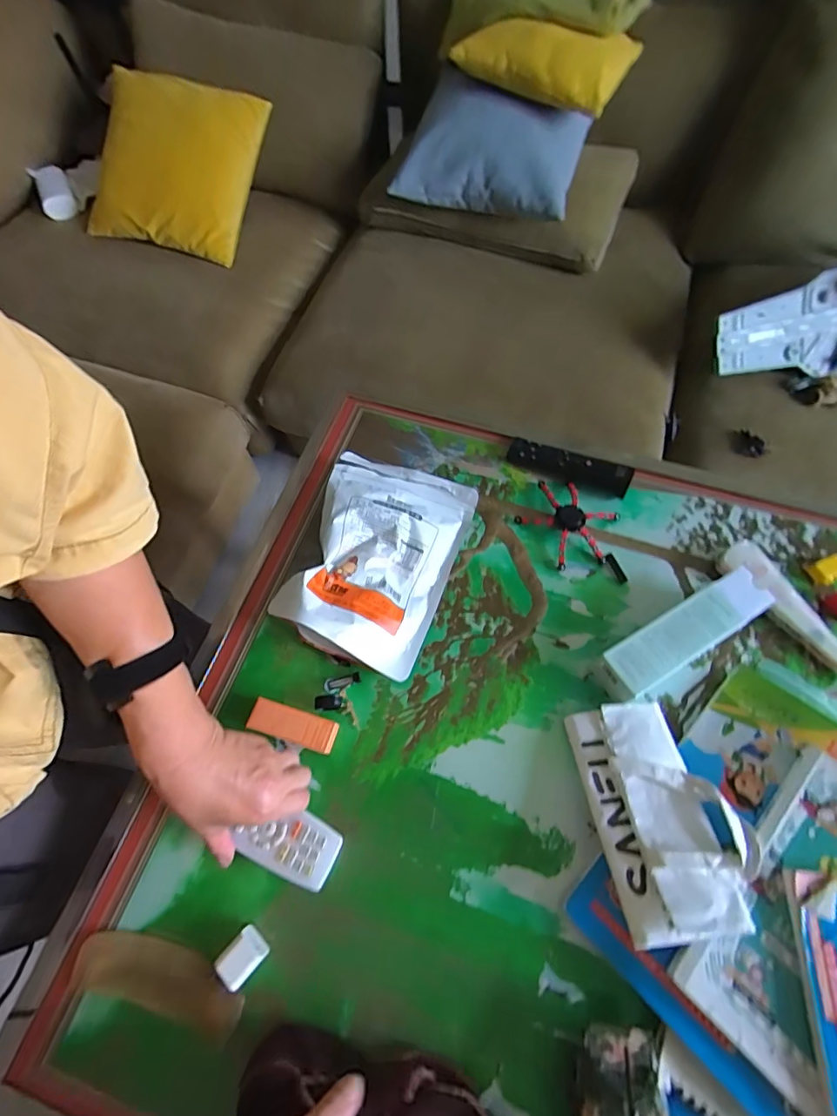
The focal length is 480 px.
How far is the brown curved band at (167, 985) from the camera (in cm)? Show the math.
Edges: (78, 952), (243, 1007)
True size: about 14.6 cm
Size in the image = sqrt((243 - 78)^2 + (1007 - 952)^2) = 174 px
Depth = focal length * true size / size in the image = 480 * 14.6 / 174 = 40.3 cm
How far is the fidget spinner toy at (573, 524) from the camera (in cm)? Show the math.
Edges: (529, 515), (602, 564)
True size: about 10.4 cm
Size in the image = sqrt((602 - 529)^2 + (564 - 515)^2) = 88 px
Depth = focal length * true size / size in the image = 480 * 10.4 / 88 = 56.7 cm
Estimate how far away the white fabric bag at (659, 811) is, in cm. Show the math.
Edges: (631, 701), (704, 941)
True size: about 22.0 cm
Size in the image = sqrt((704 - 631)^2 + (941 - 701)^2) = 251 px
Depth = focal length * true size / size in the image = 480 * 22.0 / 251 = 42.1 cm
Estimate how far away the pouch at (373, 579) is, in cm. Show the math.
Edges: (419, 470), (337, 649)
True size: about 21.7 cm
Size in the image = sqrt((419 - 337)^2 + (649 - 470)^2) = 197 px
Depth = focal length * true size / size in the image = 480 * 21.7 / 197 = 52.9 cm
